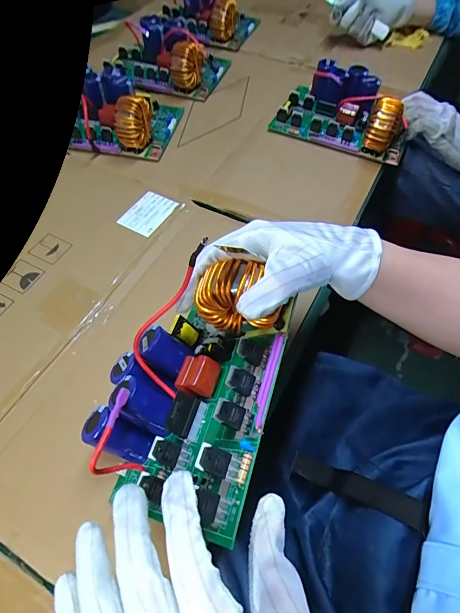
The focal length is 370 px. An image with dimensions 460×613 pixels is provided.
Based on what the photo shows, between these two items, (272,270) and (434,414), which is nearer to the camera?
(272,270)

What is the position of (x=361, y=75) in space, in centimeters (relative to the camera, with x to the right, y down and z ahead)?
(19.1, -33.6, 53.3)

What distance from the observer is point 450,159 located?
522mm

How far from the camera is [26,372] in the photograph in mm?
358

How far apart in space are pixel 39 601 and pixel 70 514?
0.056 meters

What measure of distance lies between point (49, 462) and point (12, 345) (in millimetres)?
130

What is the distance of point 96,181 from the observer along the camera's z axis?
504mm

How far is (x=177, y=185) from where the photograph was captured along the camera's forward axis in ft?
1.650

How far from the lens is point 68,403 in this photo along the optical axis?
0.341 metres

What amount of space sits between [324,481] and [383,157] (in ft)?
1.416

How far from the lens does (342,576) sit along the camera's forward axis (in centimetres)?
32.5

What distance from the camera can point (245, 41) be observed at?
0.709m

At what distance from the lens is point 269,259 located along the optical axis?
0.275m

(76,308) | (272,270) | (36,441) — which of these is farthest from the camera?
(76,308)

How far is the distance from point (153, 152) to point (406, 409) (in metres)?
0.483

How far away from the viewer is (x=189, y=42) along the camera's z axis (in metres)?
0.575

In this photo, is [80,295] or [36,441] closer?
[36,441]

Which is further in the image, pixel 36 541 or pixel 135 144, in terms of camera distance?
pixel 135 144

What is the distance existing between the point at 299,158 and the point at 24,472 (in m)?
0.484

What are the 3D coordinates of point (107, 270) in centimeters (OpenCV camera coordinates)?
(-14.1, -4.1, 42.2)

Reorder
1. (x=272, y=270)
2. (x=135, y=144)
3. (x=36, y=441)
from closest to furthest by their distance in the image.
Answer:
(x=272, y=270) < (x=36, y=441) < (x=135, y=144)

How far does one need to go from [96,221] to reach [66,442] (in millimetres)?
266

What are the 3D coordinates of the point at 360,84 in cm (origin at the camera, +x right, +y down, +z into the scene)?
(19.4, -33.0, 54.8)
